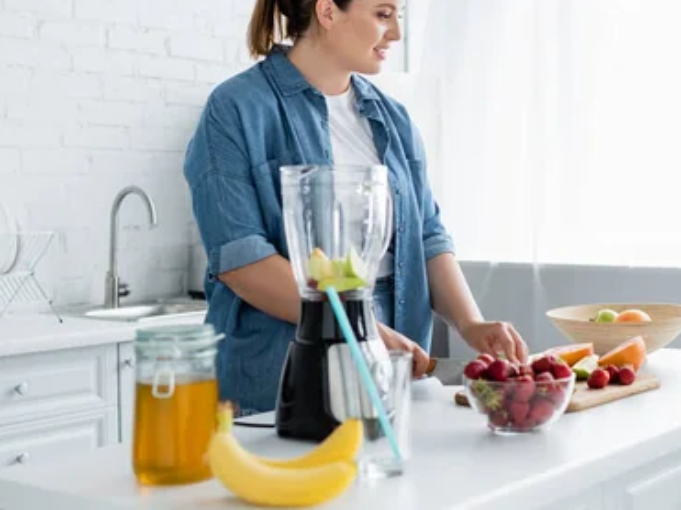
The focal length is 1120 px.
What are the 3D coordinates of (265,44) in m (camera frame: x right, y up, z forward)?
(-0.15, 0.42, 2.23)

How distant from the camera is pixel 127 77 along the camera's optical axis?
3881 mm

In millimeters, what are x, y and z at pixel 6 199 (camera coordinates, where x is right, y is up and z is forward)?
(-1042, 176, 3572)

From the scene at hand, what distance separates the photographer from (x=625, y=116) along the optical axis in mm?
4136

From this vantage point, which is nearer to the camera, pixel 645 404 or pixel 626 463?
pixel 626 463

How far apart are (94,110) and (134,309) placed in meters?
0.68

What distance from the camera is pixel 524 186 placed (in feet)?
14.3

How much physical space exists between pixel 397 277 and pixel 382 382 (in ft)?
2.83

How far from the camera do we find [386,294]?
2222mm

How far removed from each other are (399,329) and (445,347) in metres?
2.37

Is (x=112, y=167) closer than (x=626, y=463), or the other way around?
(x=626, y=463)

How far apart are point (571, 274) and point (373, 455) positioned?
9.93 ft

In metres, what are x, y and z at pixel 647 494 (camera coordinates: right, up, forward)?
(0.45, -0.35, 1.63)

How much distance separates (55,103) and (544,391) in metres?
2.55

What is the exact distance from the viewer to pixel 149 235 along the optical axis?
4038 millimetres

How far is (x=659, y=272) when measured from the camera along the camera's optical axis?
157 inches

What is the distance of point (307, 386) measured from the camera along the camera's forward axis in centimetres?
154

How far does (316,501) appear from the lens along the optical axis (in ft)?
4.03

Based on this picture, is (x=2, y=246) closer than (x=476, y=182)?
Yes

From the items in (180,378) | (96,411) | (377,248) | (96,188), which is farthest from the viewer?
(96,188)

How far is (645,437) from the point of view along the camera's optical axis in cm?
157

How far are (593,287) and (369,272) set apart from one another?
2.73 metres

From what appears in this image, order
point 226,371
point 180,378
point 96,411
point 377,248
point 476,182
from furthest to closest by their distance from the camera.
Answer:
1. point 476,182
2. point 96,411
3. point 226,371
4. point 377,248
5. point 180,378
